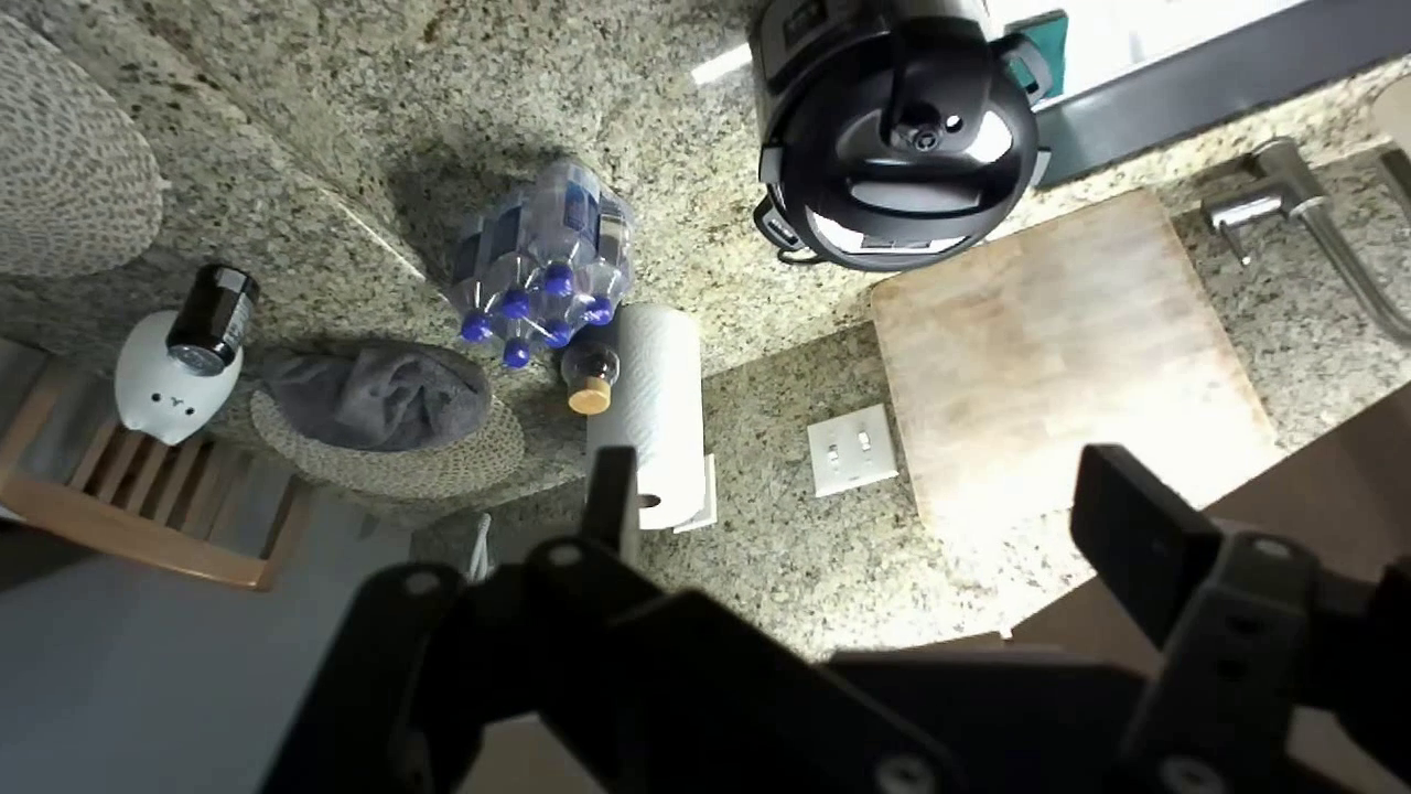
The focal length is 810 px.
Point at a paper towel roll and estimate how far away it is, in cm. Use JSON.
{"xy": [654, 420], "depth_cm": 106.7}
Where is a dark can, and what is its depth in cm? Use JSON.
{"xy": [203, 340], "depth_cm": 85.2}
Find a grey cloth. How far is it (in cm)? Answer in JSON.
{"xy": [394, 398], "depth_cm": 104.2}
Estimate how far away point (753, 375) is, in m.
1.28
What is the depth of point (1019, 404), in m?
0.99
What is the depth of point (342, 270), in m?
0.93
